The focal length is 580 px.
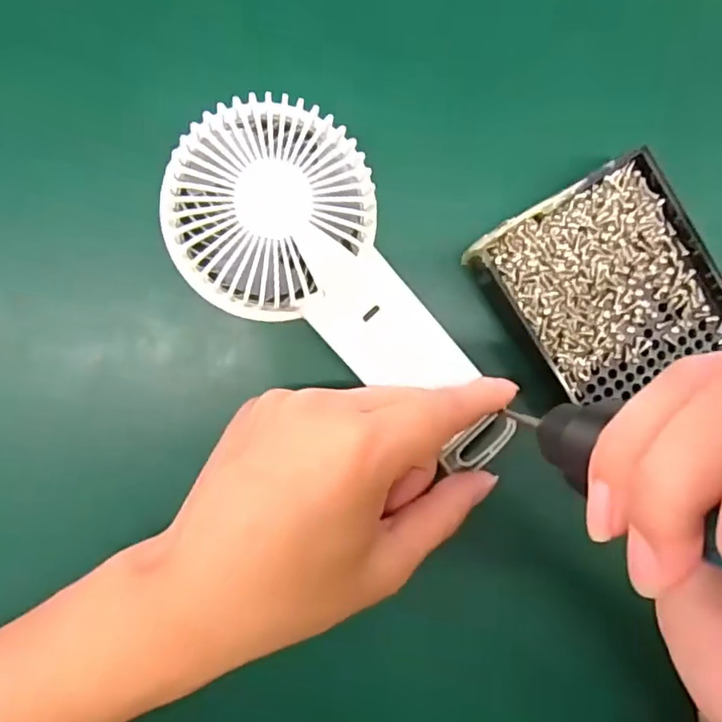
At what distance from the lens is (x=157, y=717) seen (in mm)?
254

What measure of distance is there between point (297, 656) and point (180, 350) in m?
0.16

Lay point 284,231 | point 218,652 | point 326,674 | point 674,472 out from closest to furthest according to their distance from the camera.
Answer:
1. point 674,472
2. point 218,652
3. point 284,231
4. point 326,674

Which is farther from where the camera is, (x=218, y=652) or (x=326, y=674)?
(x=326, y=674)

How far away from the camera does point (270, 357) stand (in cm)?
25.9

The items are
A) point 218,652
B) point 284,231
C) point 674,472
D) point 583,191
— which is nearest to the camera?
point 674,472

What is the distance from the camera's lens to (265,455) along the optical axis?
196 millimetres

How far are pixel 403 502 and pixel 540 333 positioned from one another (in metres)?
0.10

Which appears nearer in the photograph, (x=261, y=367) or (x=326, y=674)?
(x=261, y=367)

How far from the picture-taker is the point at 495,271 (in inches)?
9.62

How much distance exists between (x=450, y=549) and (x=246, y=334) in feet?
0.51

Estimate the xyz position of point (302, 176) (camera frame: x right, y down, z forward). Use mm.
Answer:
(-22, -69, 216)

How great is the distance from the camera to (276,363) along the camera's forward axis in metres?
0.26

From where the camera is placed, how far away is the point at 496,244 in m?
0.25

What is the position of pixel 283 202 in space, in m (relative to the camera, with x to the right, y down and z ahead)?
(-0.029, -0.058, 0.213)

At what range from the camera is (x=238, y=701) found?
10.75 inches

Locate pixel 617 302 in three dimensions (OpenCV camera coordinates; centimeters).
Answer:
(11.6, -2.7, 26.1)

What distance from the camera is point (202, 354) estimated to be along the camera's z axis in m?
0.25

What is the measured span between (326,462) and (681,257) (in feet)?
0.64

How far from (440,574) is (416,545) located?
0.10 metres

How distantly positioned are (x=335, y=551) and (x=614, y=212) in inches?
7.34

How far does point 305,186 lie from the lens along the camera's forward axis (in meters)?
0.22

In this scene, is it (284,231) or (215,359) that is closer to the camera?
(284,231)
